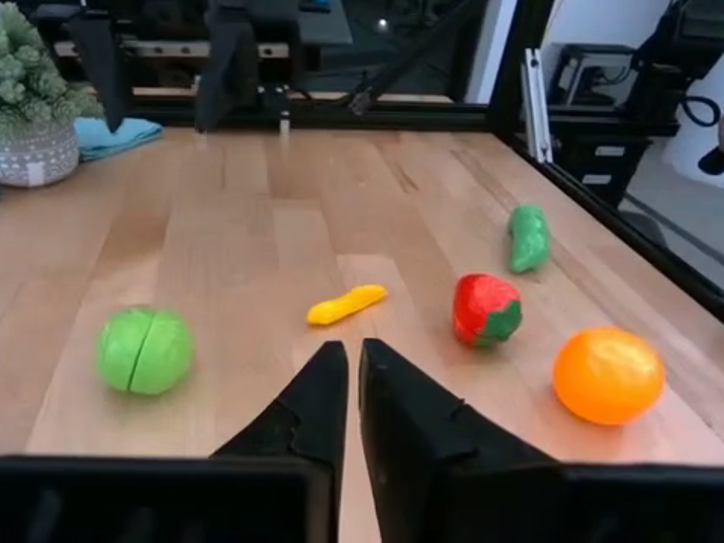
Prompt: If the orange fruit near x=610, y=371 were stacked directly on top of the green ball near x=147, y=338, which way would the orange fruit near x=610, y=371 have to shift sideways in the image: left or right?
Response: Left.

Prompt: If arms enter from the left and right edges of the photo and the nearer arm always does the grasp, should the left arm take the orange fruit near x=610, y=371?
Response: No.

Prompt: If this photo were flipped left-to-right, on which side would the green ball near x=147, y=338 appear, right or left?
Response: Right.

